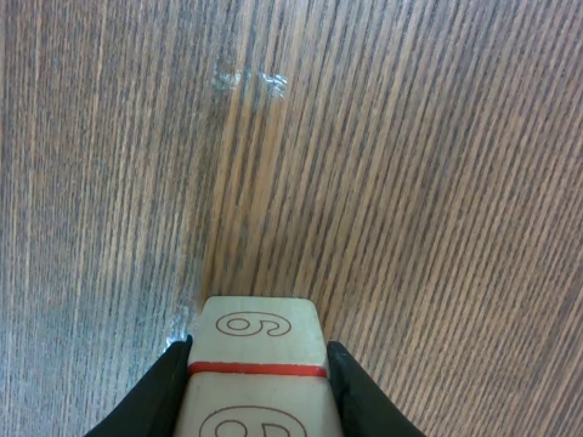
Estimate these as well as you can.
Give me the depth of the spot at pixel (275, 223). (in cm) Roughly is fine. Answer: 10 centimeters.
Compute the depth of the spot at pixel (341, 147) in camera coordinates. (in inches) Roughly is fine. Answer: 4 inches.
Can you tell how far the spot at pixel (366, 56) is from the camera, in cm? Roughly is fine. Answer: 9 centimeters.
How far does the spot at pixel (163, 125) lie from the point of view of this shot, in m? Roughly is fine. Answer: 0.09 meters.
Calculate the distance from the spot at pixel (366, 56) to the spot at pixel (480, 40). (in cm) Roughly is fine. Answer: 3 centimeters.
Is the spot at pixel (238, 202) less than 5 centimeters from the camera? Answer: No.
